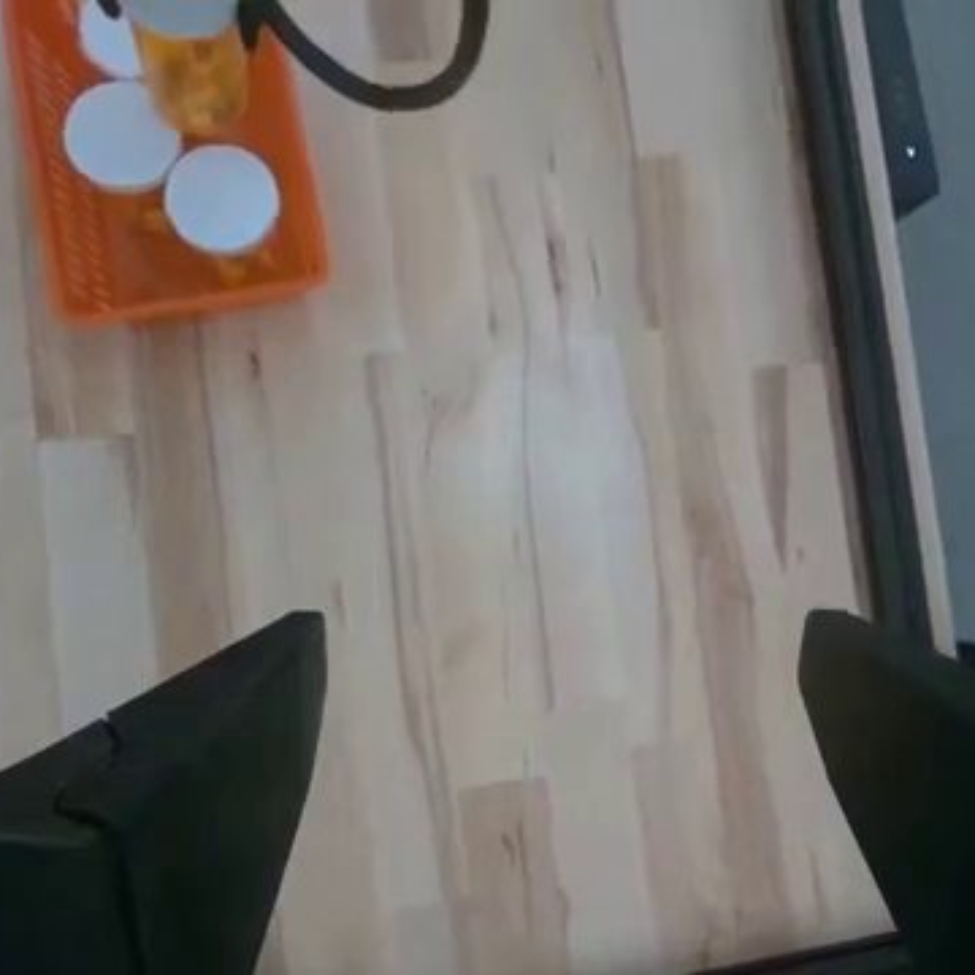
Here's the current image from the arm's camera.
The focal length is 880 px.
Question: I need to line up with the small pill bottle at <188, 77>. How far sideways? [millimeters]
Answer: 115 mm to the left

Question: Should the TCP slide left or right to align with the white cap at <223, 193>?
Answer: Left

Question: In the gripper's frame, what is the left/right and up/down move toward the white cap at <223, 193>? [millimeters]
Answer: 115 mm to the left and 44 mm up

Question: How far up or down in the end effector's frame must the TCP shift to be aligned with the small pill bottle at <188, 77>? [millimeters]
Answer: 85 mm up

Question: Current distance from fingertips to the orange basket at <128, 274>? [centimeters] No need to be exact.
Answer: 37 cm

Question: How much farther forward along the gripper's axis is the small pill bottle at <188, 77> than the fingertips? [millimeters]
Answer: 248 mm

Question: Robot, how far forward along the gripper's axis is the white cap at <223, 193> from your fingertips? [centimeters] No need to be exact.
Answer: 28 cm

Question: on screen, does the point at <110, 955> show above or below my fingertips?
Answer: Below

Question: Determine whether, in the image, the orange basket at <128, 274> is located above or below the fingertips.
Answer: Above

